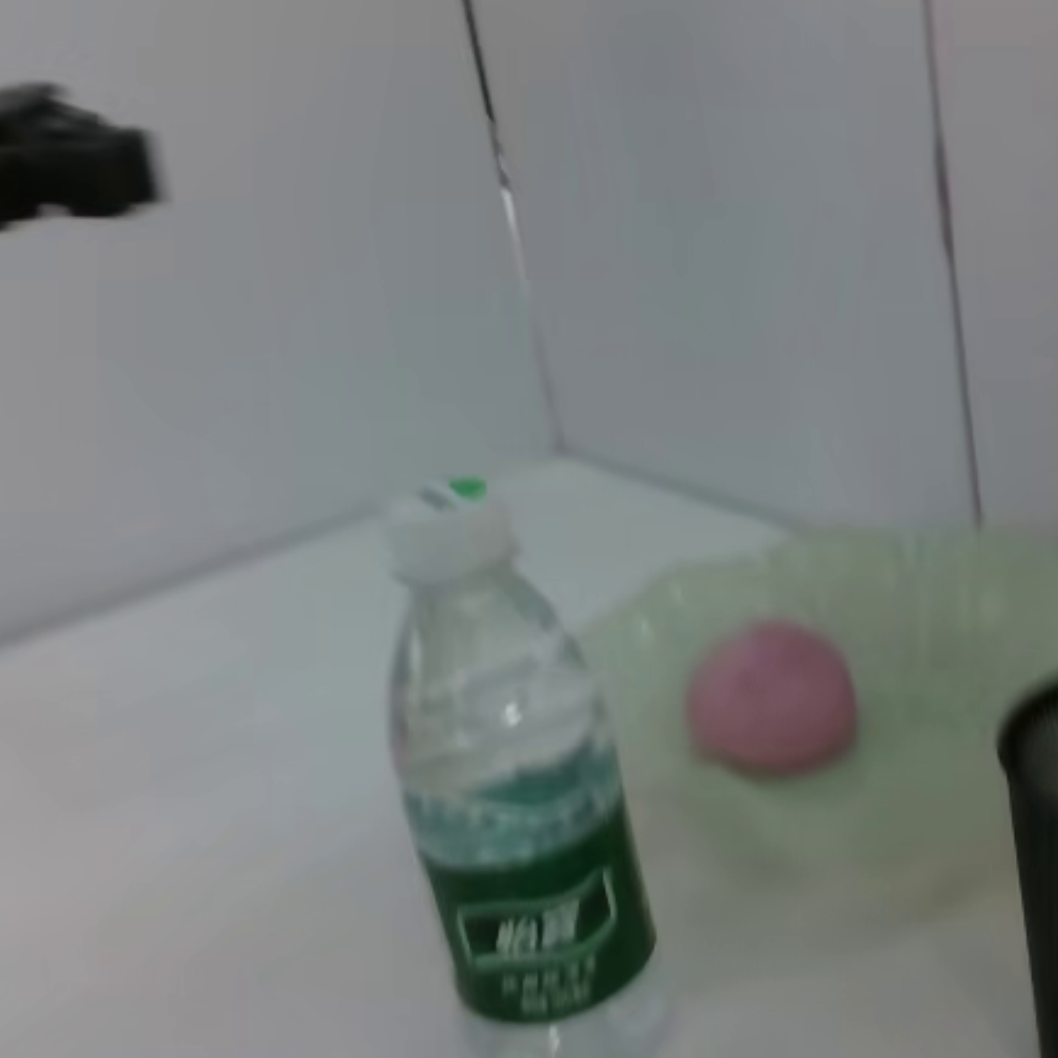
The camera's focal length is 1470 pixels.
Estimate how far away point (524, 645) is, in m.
0.388
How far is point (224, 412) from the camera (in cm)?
86.4
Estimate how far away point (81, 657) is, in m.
0.782
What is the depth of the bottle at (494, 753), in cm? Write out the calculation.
Actual size ≈ 5.8 cm
Edge pixels: (398, 776), (611, 726)
Apparent size = √((611 − 398)² + (776 − 726)²) = 219 px
Depth = focal length × actual size ÷ apparent size = 1470 × 5.8 ÷ 219 = 38.9 cm
